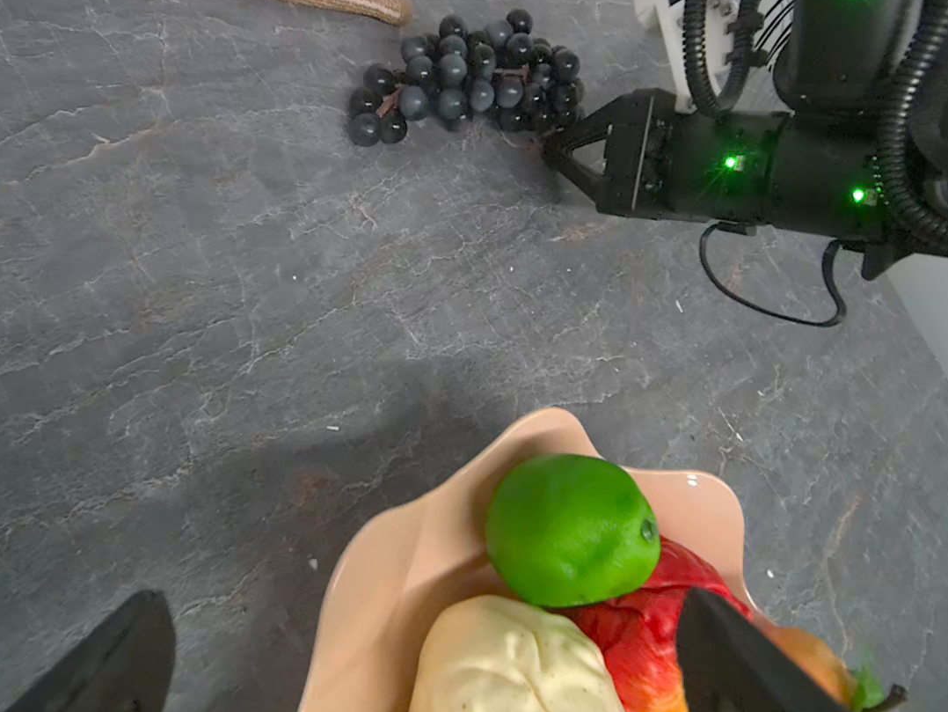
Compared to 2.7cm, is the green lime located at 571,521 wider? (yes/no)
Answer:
yes
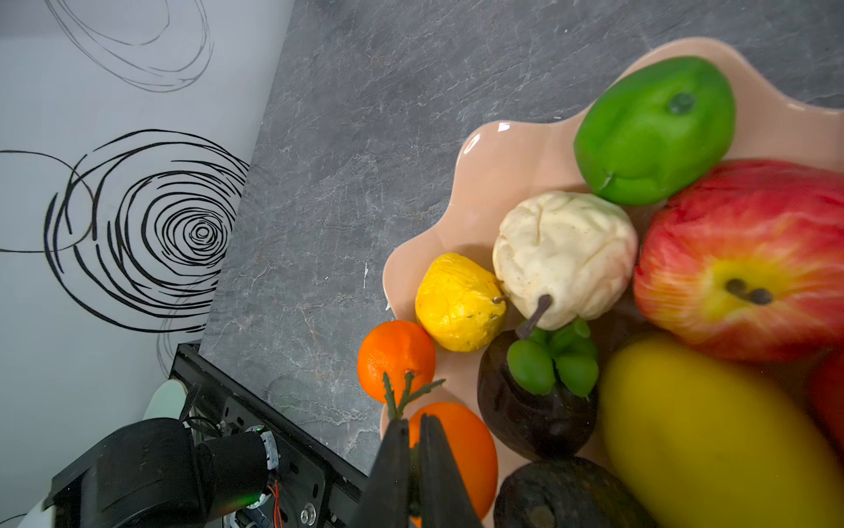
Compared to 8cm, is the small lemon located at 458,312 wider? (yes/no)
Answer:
no
